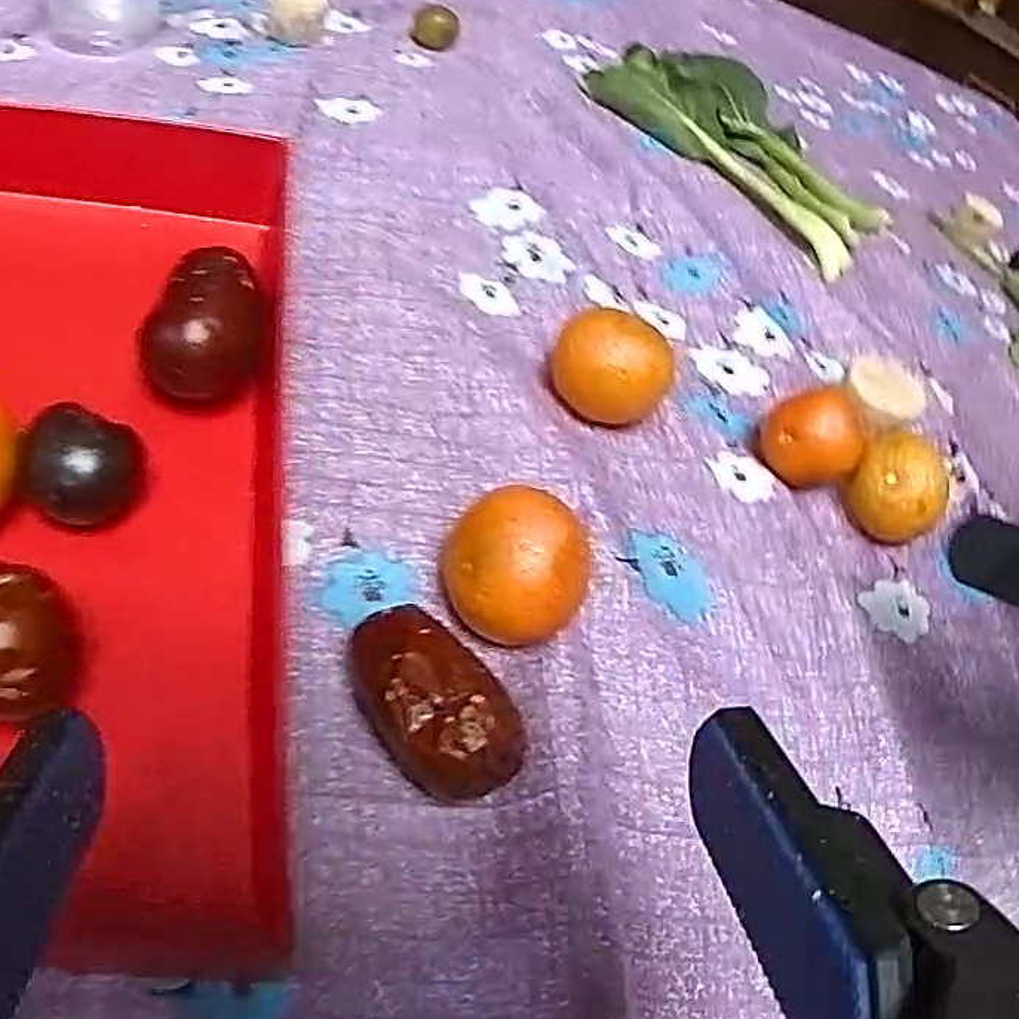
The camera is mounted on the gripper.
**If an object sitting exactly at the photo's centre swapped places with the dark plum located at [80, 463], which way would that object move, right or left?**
Left

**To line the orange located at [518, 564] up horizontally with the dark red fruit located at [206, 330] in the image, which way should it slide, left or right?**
Left

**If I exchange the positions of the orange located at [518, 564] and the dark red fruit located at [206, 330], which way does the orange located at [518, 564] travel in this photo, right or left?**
Left

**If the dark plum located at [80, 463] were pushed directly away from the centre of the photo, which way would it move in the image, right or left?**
Left

